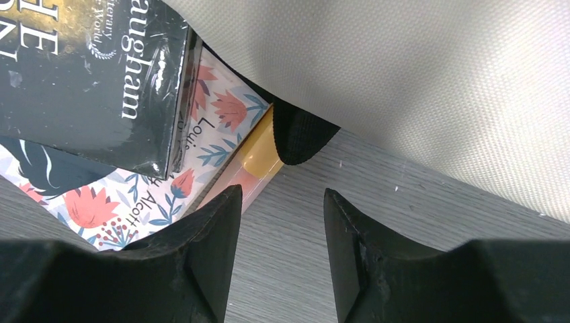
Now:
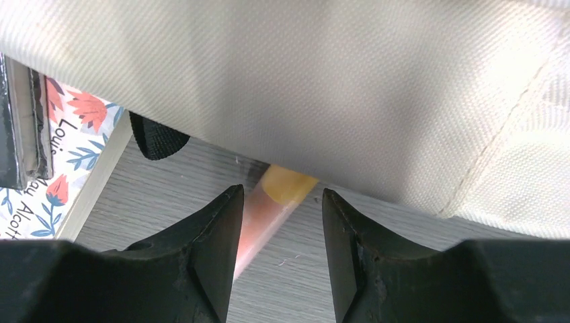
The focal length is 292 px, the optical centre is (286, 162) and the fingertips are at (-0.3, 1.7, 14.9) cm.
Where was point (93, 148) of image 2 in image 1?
[224, 146]
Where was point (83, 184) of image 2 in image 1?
[207, 179]
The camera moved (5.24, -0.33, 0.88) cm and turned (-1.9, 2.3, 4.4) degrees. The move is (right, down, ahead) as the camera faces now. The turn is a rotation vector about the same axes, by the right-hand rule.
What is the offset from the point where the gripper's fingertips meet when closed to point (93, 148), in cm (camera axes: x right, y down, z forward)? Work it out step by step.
Same point in image 1: (224, 146)
Lens distortion: small
Without the rotation = (224, 146) rotated by (1.9, -2.3, -4.4) degrees = (210, 141)
Shift in x = 210 - 93 = 117 px
Pixels from centre = 210 - 286 = -76 px
Depth = (focal length × move right - pixels from centre × move ahead) / shift = (292 × 5.24 - (-76) × 0.88) / 117 = (1530.08 - (-66.88)) / 117 = 1596.96 / 117 = 13.6 cm
Right of the camera ≈ -9.1 cm
Down from the camera ≈ -0.7 cm
From the fingertips = (right, down, depth) - fingertips = (-9.1, -0.7, 13.6) - (-0.3, 1.7, 14.9) = (-8.8, -2.4, -1.3) cm
Between the fingers? no
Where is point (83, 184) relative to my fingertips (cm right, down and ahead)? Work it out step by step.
Same point in image 1: (207, 179)
Lens distortion: small
Without the rotation = (207, 179) rotated by (1.9, -2.3, -4.4) degrees = (196, 176)
Shift in x = 196 - 83 = 113 px
Pixels from centre = 196 - 286 = -90 px
Depth = (focal length × move right - pixels from centre × move ahead) / shift = (292 × 5.24 - (-90) × 0.88) / 113 = (1530.08 - (-79.2)) / 113 = 1609.28 / 113 = 14.2 cm
Right of the camera = (x - centre x) × depth / focal length = (83 - 286) × 14.2 / 292 = -9.9 cm
Down from the camera = (y - centre y) × depth / focal length = (184 - 162) × 14.2 / 292 = 1.1 cm
From the fingertips = (right, down, depth) - fingertips = (-9.9, 1.1, 14.2) - (-0.3, 1.7, 14.9) = (-9.6, -0.6, -0.7) cm
Between the fingers? no
